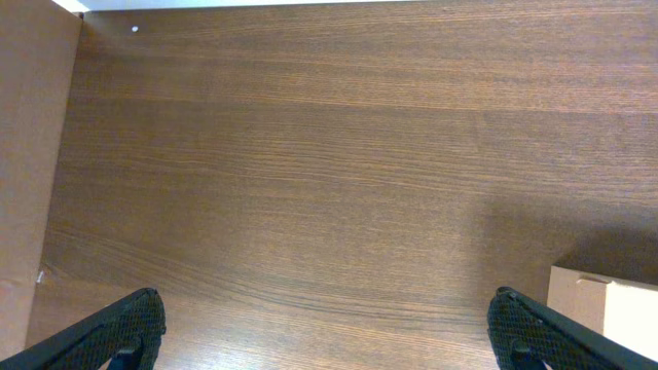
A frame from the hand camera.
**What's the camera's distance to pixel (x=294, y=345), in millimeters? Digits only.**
420

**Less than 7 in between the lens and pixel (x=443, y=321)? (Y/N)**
N

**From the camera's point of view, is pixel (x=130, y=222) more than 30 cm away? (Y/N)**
Y

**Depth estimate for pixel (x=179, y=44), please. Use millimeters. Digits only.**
505

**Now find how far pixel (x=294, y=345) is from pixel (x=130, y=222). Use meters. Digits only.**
0.296

